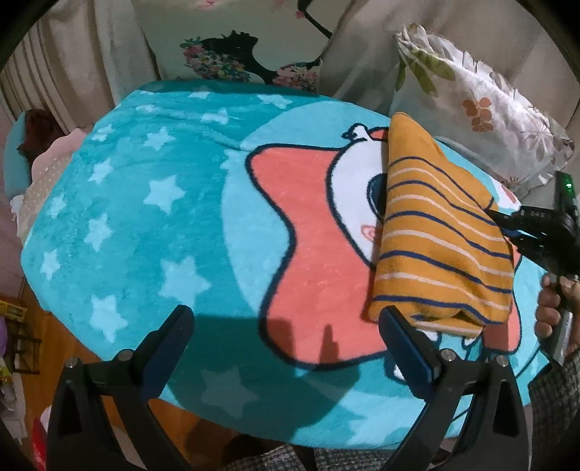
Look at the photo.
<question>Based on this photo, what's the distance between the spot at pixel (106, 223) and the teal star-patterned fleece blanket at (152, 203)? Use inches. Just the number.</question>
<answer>2.9</answer>
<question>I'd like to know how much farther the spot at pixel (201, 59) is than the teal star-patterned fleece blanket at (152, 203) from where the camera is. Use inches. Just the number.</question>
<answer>1.4</answer>
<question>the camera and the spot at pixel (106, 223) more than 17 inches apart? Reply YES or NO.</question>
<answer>NO</answer>
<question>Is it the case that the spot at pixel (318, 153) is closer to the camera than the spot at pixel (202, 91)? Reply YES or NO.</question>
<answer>YES</answer>
